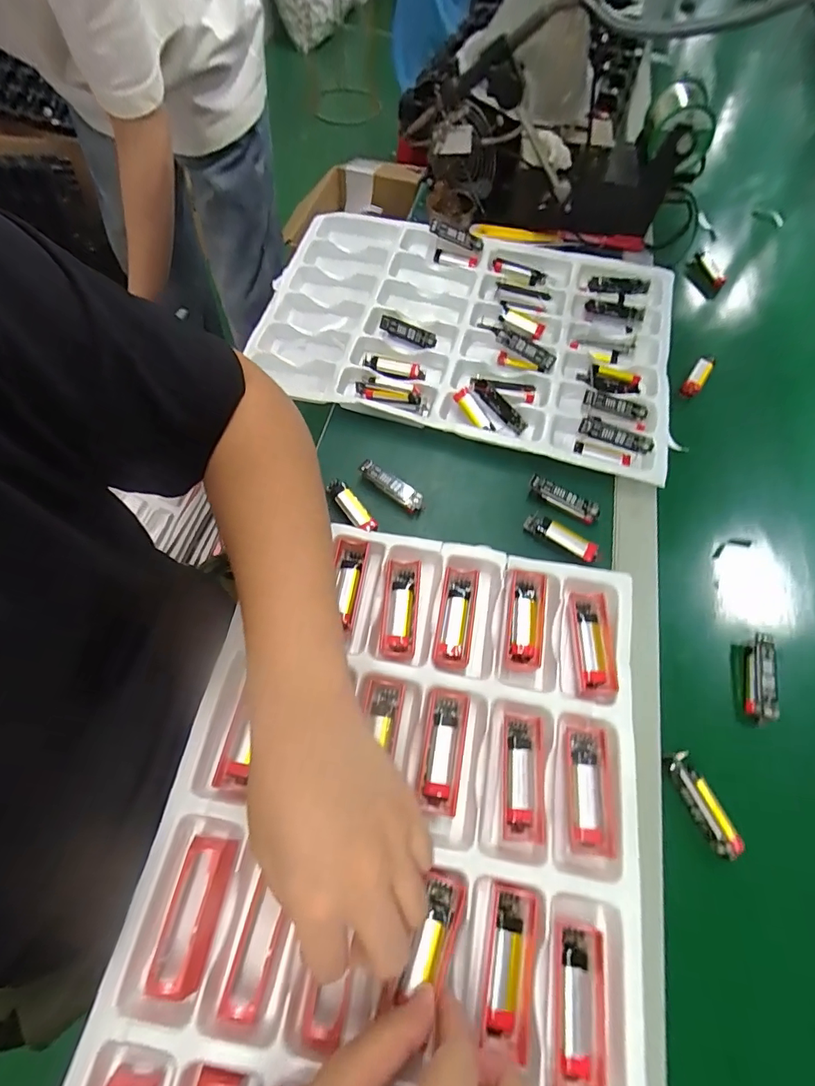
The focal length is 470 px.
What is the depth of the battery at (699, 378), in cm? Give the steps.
Edge pixels: (710, 359), (684, 398)
Physical size ≈ 5.3 cm
Size in the image = √((710 − 684)² + (398 − 359)²) = 47 px
Distance = focal length × physical size / size in the image = 470 × 5.3 / 47 = 53.0 cm
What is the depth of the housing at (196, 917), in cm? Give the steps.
Edge pixels: (216, 836), (169, 1001)
Physical size ≈ 10.6 cm
Size in the image = √((216 − 169)² + (1001 − 836)²) = 172 px
Distance = focal length × physical size / size in the image = 470 × 10.6 / 172 = 29.0 cm
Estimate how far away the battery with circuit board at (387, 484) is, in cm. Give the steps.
Edge pixels: (361, 463), (422, 510)
Physical size ≈ 7.1 cm
Size in the image = √((422 − 361)² + (510 − 463)²) = 77 px
Distance = focal length × physical size / size in the image = 470 × 7.1 / 77 = 43.3 cm
